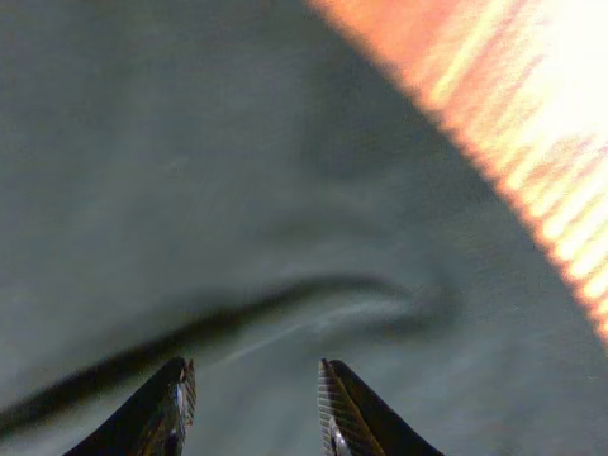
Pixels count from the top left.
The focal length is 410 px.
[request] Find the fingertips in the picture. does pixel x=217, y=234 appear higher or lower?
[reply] higher
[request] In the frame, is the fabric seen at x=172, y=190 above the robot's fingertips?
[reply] yes
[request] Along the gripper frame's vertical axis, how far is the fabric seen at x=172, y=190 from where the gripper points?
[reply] up: 2.3 cm
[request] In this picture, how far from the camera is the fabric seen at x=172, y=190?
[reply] 14.4 cm
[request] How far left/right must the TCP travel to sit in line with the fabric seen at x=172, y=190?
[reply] left: 2.9 cm
